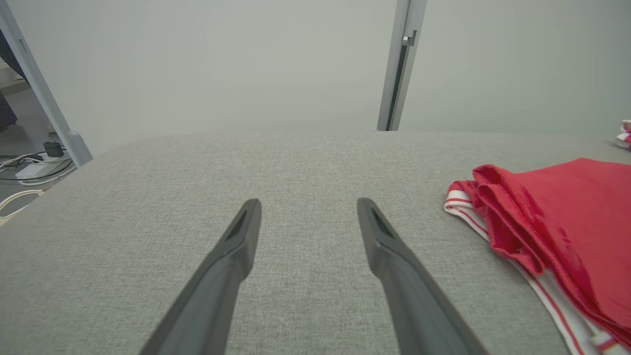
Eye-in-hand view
[request] Which is nearer to the camera, would you say: the spot at pixel column 91, row 195 or the spot at pixel column 257, row 286? Tell me briefly.
[reply] The spot at pixel column 257, row 286 is closer.
[request] dist the spot at pixel column 156, row 13 to the spot at pixel column 257, row 286 in cm? Tell me briefly.
[reply] It comes to 72.7 centimetres.
[request] quick q: the spot at pixel column 496, row 241 under 41 centimetres from the cam?
[reply] yes
